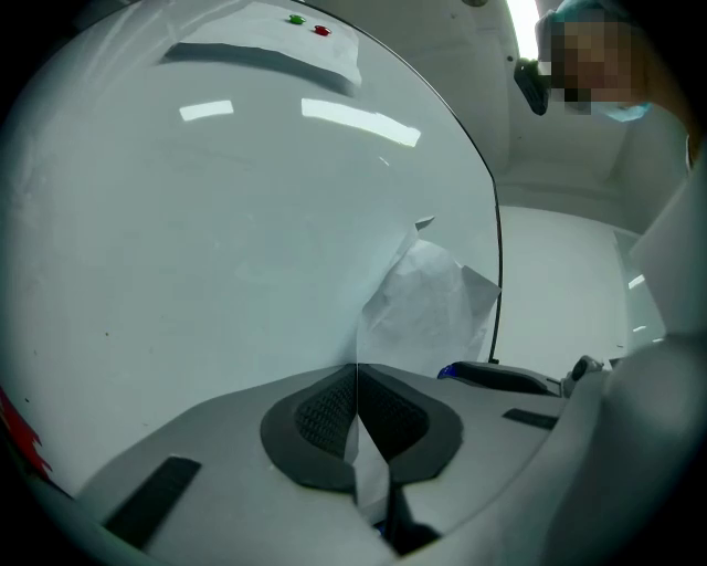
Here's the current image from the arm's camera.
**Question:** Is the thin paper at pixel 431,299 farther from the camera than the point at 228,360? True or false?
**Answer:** true

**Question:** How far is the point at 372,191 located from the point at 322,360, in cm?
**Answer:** 12.3

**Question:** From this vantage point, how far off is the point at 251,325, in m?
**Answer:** 0.073

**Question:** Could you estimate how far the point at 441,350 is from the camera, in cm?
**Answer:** 15.3

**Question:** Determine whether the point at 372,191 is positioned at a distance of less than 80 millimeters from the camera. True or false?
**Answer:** false

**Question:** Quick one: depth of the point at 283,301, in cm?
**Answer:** 8.2

